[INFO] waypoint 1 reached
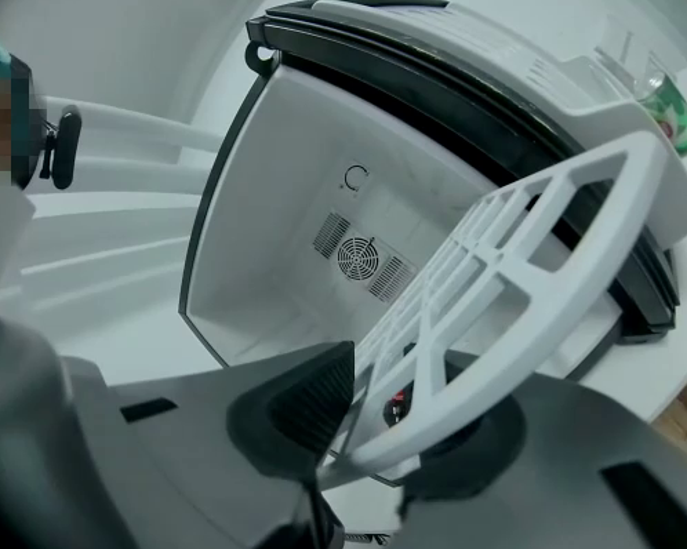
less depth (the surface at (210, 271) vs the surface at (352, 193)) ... The surface at (210, 271)
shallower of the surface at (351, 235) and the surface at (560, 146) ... The surface at (560, 146)
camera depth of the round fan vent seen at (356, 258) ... 39.4 cm
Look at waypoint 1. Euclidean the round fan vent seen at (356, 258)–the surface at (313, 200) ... 14.1 cm
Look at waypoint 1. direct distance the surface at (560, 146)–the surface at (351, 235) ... 34.1 cm
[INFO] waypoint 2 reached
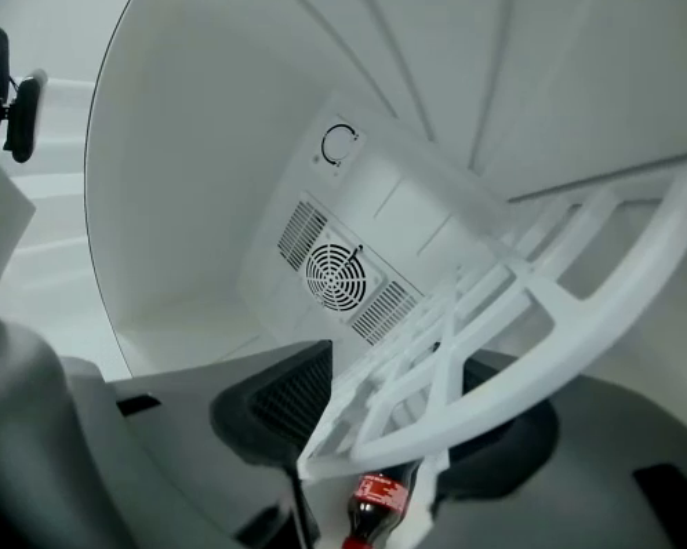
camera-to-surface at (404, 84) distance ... 7.3 cm
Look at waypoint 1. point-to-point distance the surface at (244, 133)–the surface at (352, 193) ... 21.6 cm
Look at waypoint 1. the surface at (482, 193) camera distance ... 12.8 cm
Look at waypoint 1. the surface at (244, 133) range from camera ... 18.7 cm
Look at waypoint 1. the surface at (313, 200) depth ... 39.2 cm
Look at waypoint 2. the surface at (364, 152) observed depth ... 18.7 cm
